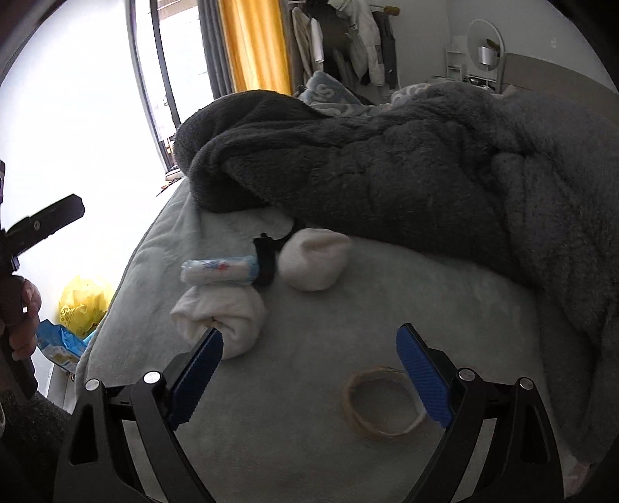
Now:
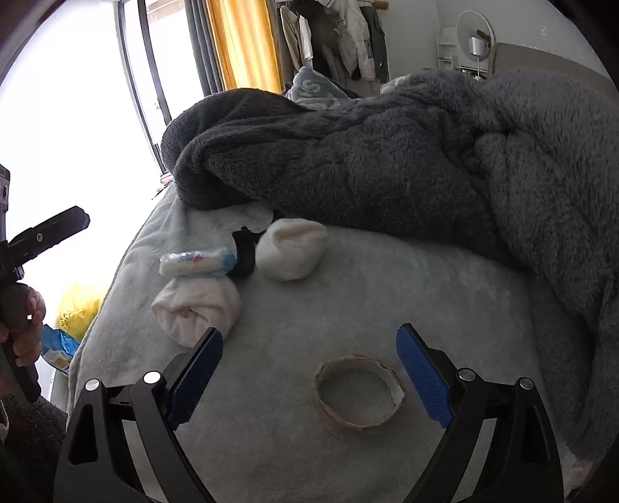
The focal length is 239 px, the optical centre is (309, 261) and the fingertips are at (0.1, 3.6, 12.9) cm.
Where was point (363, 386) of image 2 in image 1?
[390, 397]
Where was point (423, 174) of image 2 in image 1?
[445, 190]
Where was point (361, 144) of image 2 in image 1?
[383, 156]
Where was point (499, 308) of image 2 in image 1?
[511, 322]
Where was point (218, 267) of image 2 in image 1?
[245, 277]
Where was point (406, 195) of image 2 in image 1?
[428, 210]
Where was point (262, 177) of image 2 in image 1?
[283, 183]
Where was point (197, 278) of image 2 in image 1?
[222, 287]
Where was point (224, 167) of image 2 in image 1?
[244, 171]
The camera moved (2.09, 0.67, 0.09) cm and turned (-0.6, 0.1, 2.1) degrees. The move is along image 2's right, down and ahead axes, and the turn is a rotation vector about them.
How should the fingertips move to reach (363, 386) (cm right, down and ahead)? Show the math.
In image 1: (390, 397)
Lens distortion: too large to triangulate
Depth by eye ~ 12.9 cm
Right of the camera ~ 3.3 cm
Down from the camera ~ 7.6 cm
From the fingertips = (right, down, depth) - fingertips = (3.3, 7.6, 12.9) - (0.1, 3.6, 12.9) = (3.2, 4.0, 0.0) cm
Would closing now pinch that exact spot? no
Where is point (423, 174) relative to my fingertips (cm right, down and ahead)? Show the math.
In image 1: (445, 190)
Lens distortion: too large to triangulate
Depth by eye ~ 20.0 cm
Right of the camera ~ 10.9 cm
Down from the camera ~ -8.3 cm
From the fingertips = (right, down, depth) - fingertips = (10.9, -8.3, 20.0) - (0.1, 3.6, 12.9) = (10.8, -11.9, 7.1) cm
Would closing now pinch that exact spot? no
